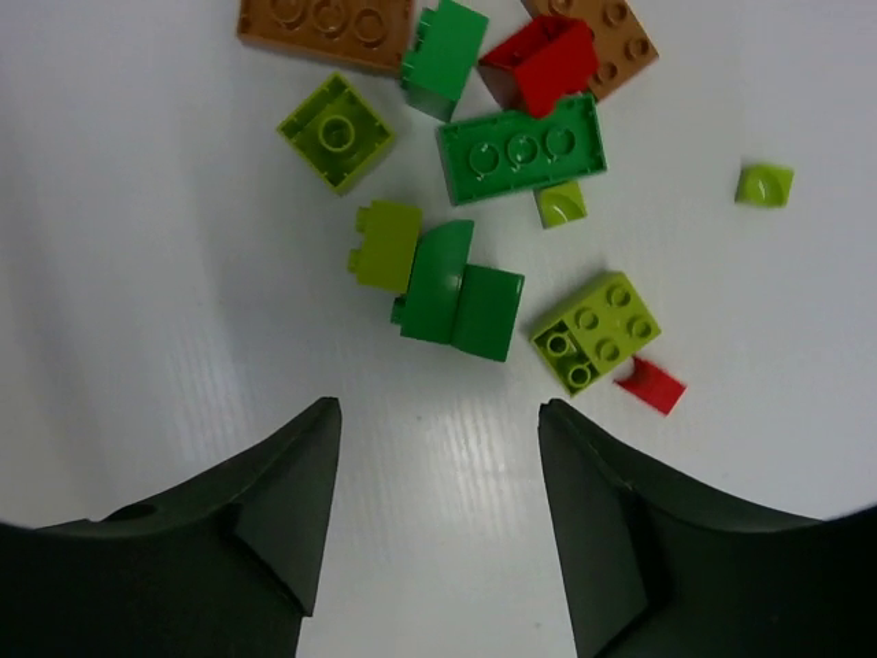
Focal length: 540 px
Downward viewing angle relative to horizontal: 82°
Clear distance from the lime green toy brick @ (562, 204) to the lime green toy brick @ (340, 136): 6.1 centimeters
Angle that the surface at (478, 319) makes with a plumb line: 56°
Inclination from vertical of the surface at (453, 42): 90°
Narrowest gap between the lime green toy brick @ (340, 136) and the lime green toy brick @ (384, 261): 0.9 centimeters
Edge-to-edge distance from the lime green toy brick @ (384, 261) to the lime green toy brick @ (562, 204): 5.2 centimeters
